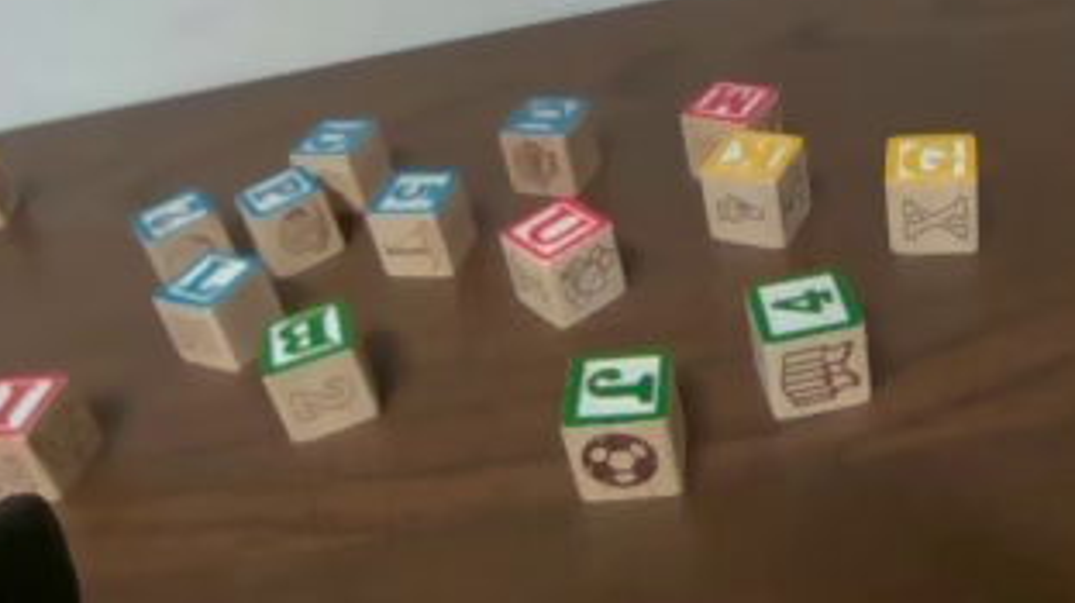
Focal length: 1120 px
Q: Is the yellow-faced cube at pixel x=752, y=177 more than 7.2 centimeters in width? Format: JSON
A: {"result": false}
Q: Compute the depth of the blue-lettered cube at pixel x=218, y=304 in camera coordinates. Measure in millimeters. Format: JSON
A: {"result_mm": 393}
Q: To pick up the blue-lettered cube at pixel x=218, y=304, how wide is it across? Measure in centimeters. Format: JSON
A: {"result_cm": 3.9}
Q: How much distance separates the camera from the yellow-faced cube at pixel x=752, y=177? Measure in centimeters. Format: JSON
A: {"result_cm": 39.7}
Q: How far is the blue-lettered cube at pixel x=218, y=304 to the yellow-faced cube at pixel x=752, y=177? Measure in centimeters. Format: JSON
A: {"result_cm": 19.3}
